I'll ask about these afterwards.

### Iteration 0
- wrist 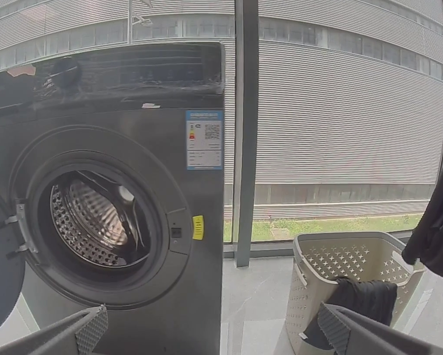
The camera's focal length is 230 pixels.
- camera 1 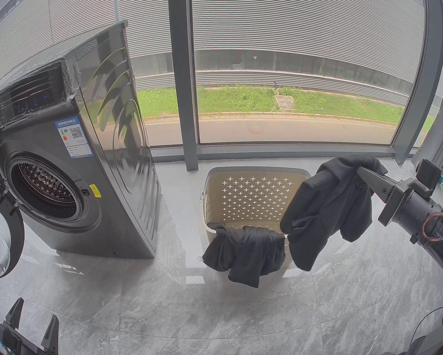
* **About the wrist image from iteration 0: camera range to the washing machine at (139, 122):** 393mm

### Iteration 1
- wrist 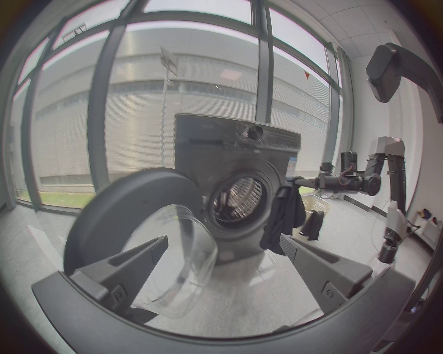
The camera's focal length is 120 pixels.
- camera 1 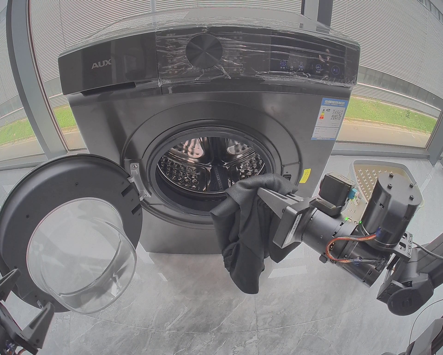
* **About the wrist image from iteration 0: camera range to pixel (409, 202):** 1257mm
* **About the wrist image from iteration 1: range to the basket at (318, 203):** 922mm
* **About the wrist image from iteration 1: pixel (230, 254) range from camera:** 641mm
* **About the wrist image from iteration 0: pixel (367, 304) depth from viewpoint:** 435mm
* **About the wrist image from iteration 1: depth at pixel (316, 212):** 692mm
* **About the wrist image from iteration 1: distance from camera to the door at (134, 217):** 162mm
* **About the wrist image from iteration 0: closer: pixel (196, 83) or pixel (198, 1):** pixel (196, 83)
